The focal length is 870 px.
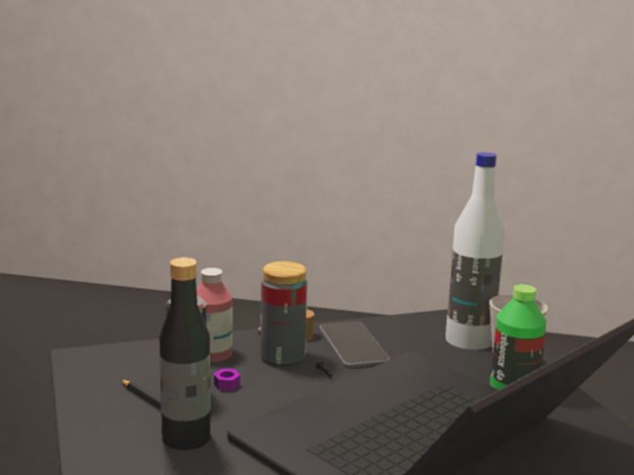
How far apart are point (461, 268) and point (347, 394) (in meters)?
0.28

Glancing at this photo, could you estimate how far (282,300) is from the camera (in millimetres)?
1240

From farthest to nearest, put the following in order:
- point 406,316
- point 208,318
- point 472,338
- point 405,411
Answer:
point 406,316 → point 472,338 → point 208,318 → point 405,411

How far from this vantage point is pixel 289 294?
1238 mm

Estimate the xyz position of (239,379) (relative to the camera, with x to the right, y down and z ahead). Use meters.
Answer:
(-0.108, 0.197, 1.210)

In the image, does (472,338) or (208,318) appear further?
(472,338)

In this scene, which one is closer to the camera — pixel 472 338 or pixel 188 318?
pixel 188 318

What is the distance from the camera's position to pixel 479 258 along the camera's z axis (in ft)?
4.29

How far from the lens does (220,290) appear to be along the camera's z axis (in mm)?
1266

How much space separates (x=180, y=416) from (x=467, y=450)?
1.113ft

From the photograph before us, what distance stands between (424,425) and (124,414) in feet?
1.27

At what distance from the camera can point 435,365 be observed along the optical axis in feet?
4.16

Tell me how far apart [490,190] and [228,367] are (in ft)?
1.54

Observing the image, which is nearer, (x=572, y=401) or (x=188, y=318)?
(x=188, y=318)

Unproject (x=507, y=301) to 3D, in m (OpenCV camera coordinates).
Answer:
(0.294, 0.099, 1.347)

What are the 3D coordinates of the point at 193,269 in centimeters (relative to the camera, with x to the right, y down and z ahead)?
(-14.2, 3.7, 100.6)

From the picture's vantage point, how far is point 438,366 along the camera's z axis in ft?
4.15

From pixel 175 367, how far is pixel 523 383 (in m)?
0.41

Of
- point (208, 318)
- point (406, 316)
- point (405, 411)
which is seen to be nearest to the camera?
point (405, 411)

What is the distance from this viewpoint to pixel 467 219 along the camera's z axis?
51.57 inches

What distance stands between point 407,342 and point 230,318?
28.7 cm

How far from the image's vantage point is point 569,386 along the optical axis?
1.05m

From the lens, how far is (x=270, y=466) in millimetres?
1021
